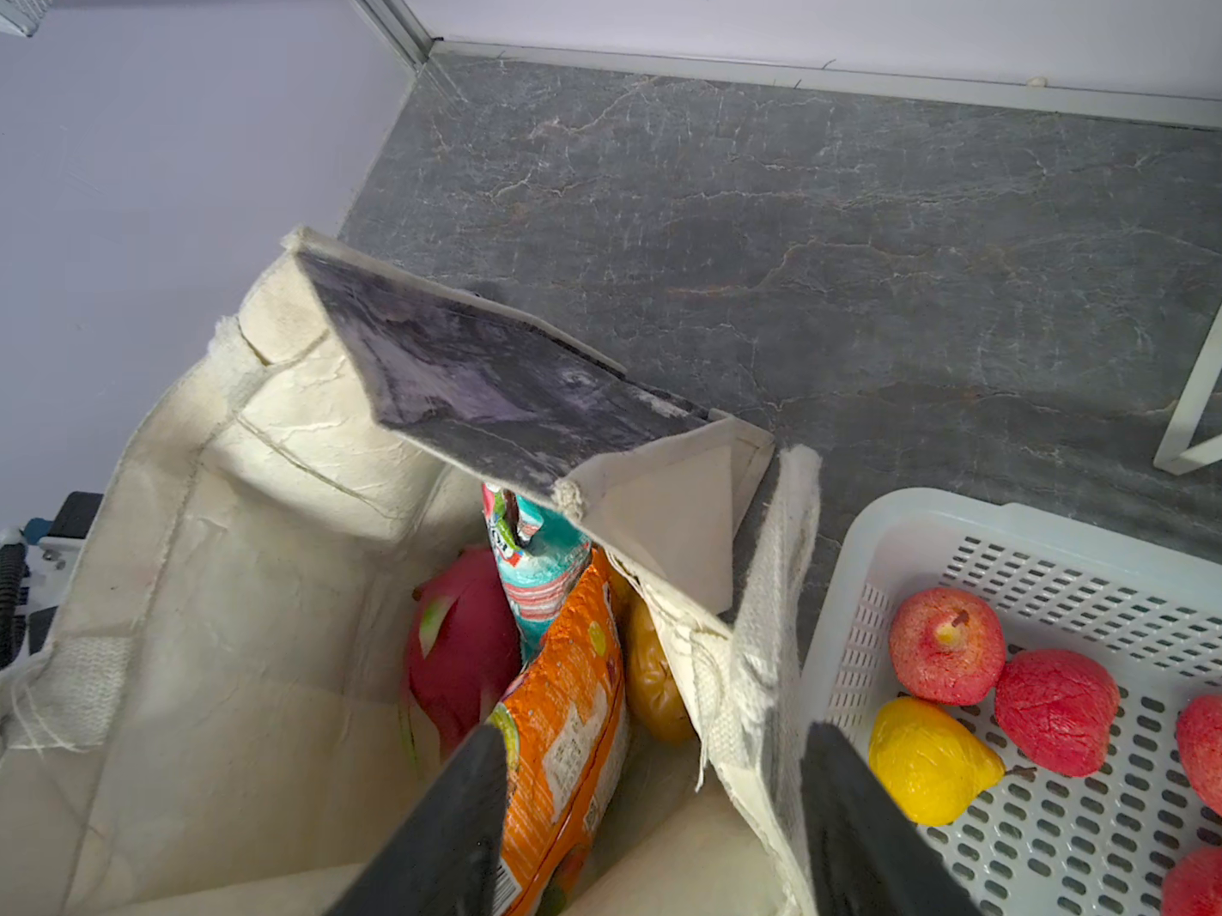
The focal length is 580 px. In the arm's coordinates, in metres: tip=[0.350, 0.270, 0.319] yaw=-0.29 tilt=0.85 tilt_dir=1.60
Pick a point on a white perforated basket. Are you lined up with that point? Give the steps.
White perforated basket: pixel (890, 547)
Spot straight below the gripper: (736, 708)
Offset right in the picture ≈ 0.054 m
Offset up in the picture ≈ 0.058 m
Picture right, in the arm's axes = (cos(yaw), sin(yaw)) = (cos(-0.29), sin(-0.29)) = (0.958, -0.286)
Picture up, in the arm's axes = (-sin(yaw), cos(yaw)) = (0.286, 0.958)
Move = offset right × picture right + offset up × picture up = 0.054 × (0.958, -0.286) + 0.058 × (0.286, 0.958) = (0.068, 0.040) m
Target = tip + move = (0.350, 0.270) + (0.068, 0.040) = (0.418, 0.310) m
Length of the move = √(0.068² + 0.040²) = 0.079 m
Lined up (within 0.02 m)? 0.079 ≥ 0.02, so no
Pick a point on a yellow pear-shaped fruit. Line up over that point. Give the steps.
Yellow pear-shaped fruit: pixel (926, 761)
Spot straight below the gripper: (736, 708)
Offset right in the picture ≈ 0.060 m
Offset up in the picture ≈ -0.036 m
Picture right, in the arm's axes = (cos(yaw), sin(yaw)) = (cos(-0.29), sin(-0.29)) = (0.958, -0.286)
Picture up, in the arm's axes = (-sin(yaw), cos(yaw)) = (0.286, 0.958)
Move = offset right × picture right + offset up × picture up = 0.060 × (0.958, -0.286) + (-0.036) × (0.286, 0.958) = (0.047, -0.052) m
Target = tip + move = (0.350, 0.270) + (0.047, -0.052) = (0.397, 0.218) m
Length of the move = √(0.047² + (-0.052)²) = 0.070 m
Lined up before the move (within 0.02 m)? 0.070 ≥ 0.02, so no
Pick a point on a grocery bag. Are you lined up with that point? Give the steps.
Grocery bag: pixel (247, 574)
Spot straight below the gripper: (736, 708)
Offset right in the picture ≈ -0.257 m
Offset up in the picture ≈ 0.046 m
Picture right, in the arm's axes = (cos(yaw), sin(yaw)) = (cos(-0.29), sin(-0.29)) = (0.958, -0.286)
Picture up, in the arm's axes = (-sin(yaw), cos(yaw)) = (0.286, 0.958)
Move = offset right × picture right + offset up × picture up = -0.257 × (0.958, -0.286) + 0.046 × (0.286, 0.958) = (-0.233, 0.118) m
Target = tip + move = (0.350, 0.270) + (-0.233, 0.118) = (0.117, 0.388) m
Length of the move = √((-0.233)² + 0.118²) = 0.261 m
Lined up (within 0.02 m)? 0.261 ≥ 0.02, so no
